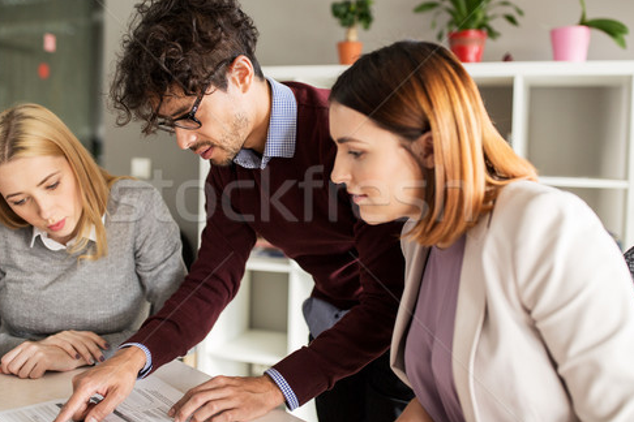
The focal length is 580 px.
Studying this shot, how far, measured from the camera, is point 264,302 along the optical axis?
8.91 ft

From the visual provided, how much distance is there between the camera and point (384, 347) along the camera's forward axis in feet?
3.45

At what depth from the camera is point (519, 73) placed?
6.38ft

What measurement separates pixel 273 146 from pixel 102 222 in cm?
52

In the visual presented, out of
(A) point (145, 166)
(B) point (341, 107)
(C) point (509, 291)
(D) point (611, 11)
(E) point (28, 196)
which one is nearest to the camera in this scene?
(C) point (509, 291)

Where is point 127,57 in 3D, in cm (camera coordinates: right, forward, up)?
(-37, 112, 30)

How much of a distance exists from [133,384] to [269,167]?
490 mm

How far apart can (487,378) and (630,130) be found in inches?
57.4

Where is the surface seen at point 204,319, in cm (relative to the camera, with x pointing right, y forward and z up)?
(-23, 119, -22)

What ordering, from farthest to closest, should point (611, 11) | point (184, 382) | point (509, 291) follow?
1. point (611, 11)
2. point (184, 382)
3. point (509, 291)

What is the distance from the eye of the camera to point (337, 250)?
1251 mm

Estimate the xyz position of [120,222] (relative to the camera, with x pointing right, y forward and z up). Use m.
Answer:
(-0.49, 1.44, -0.03)

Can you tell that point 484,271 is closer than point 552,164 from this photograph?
Yes

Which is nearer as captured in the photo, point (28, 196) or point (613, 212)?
point (28, 196)

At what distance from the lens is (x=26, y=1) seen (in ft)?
10.1

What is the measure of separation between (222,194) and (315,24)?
142 cm

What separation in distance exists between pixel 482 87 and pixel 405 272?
4.60 ft

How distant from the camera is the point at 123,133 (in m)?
2.87

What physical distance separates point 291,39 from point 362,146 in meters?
1.81

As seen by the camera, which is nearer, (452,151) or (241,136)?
(452,151)

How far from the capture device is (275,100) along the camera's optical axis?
1.15m

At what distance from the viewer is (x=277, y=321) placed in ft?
8.89

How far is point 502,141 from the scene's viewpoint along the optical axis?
2.71 ft
